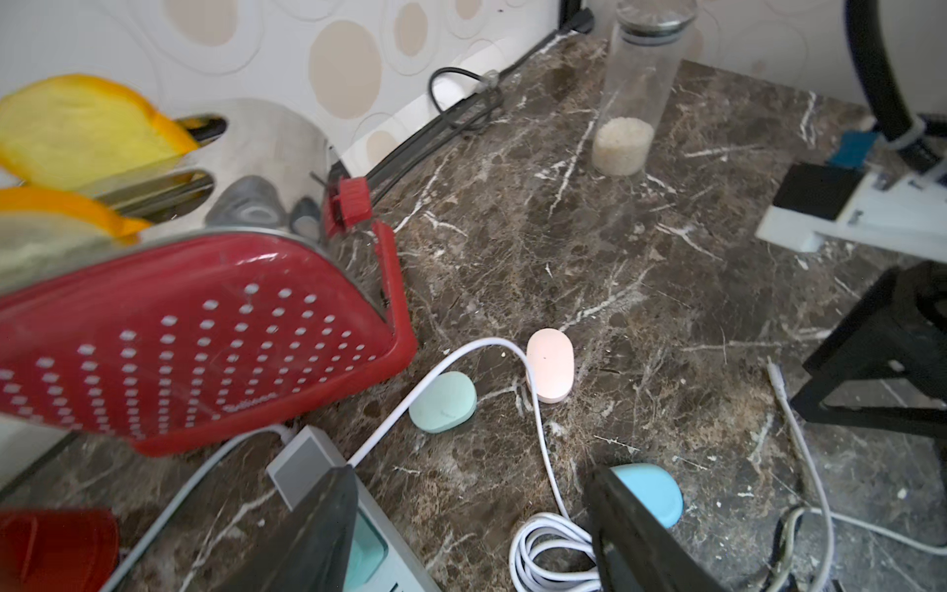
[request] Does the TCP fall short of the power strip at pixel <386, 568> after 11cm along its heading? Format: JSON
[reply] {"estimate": false}
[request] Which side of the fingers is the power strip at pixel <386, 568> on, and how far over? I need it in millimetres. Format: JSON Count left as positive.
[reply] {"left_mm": 57}
